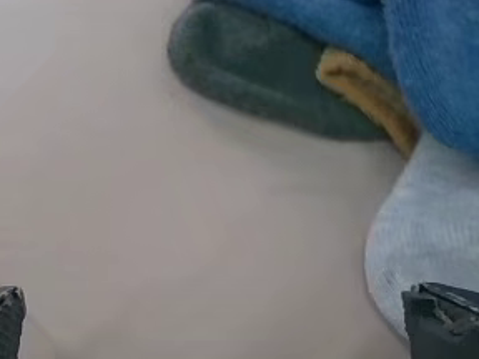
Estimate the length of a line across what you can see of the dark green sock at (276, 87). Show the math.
Actual size ≈ 2.7 cm
Endpoints: (266, 118), (297, 32)
Size in pixels = √((297 - 266)² + (118 - 32)²) = 91 px
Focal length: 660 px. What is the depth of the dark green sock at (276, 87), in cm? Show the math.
Distance from the camera = focal length · actual size / size in pixels = 660 · 2.7 / 91 = 19.6 cm
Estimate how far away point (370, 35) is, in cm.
16.9
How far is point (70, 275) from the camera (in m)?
0.159
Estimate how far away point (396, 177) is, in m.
0.168
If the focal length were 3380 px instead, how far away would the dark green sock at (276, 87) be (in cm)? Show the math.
Distance from the camera = focal length · actual size / size in pixels = 3380 · 2.7 / 91 = 100.3 cm
